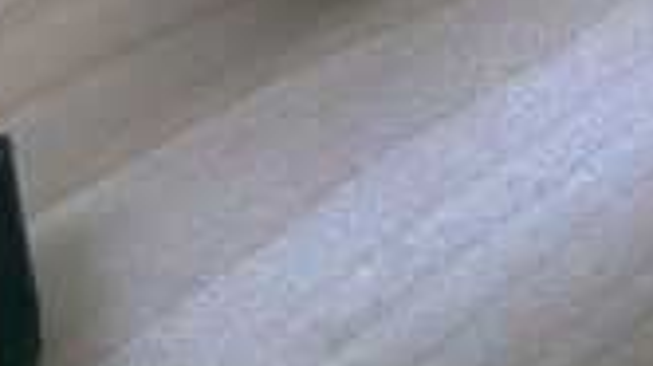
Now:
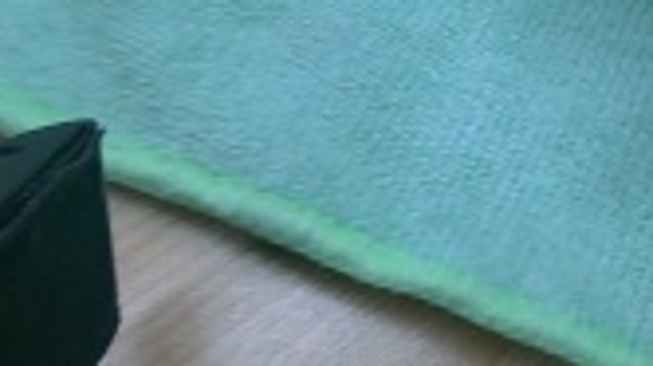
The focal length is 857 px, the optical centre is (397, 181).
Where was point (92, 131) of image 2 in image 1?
on the gripper
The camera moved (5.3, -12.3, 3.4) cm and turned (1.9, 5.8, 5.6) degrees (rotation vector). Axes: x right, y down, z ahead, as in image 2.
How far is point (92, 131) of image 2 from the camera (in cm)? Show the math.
In image 1: it moves with the camera, so can't triangulate
Depth by eye ≈ 9.3 cm
